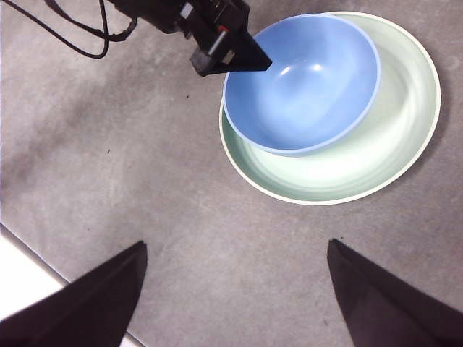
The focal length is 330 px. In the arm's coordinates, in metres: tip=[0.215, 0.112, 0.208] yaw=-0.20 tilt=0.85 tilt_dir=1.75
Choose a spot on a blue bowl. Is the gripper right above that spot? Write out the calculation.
Blue bowl: pixel (302, 82)
Spot straight below the gripper: (320, 286)
Gap right in the image ≈ 0.003 m
Gap up in the image ≈ 0.204 m
Image right, in the arm's axes = (cos(yaw), sin(yaw)) = (cos(-0.20), sin(-0.20)) = (0.980, -0.199)
Image up, in the arm's axes = (-sin(yaw), cos(yaw)) = (0.199, 0.980)
Move = gap right · image right + gap up · image up = 0.003 · (0.980, -0.199) + 0.204 · (0.199, 0.980) = (0.044, 0.199) m
Target = tip + move = (0.215, 0.112) + (0.044, 0.199) = (0.259, 0.311) m
Distance to move = √(0.044² + 0.199²) = 0.204 m
Lined up (within 0.02 m)? 0.204 ≥ 0.02, so no
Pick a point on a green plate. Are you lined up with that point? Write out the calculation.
Green plate: pixel (395, 137)
Spot straight below the gripper: (320, 286)
Gap right in the image ≈ 0.080 m
Gap up in the image ≈ 0.125 m
Image right, in the arm's axes = (cos(yaw), sin(yaw)) = (cos(-0.20), sin(-0.20)) = (0.980, -0.199)
Image up, in the arm's axes = (-sin(yaw), cos(yaw)) = (0.199, 0.980)
Move = gap right · image right + gap up · image up = 0.080 · (0.980, -0.199) + 0.125 · (0.199, 0.980) = (0.103, 0.107) m
Target = tip + move = (0.215, 0.112) + (0.103, 0.107) = (0.318, 0.219) m
Distance to move = √(0.103² + 0.107²) = 0.149 m
Lined up (within 0.02 m)? 0.149 ≥ 0.02, so no
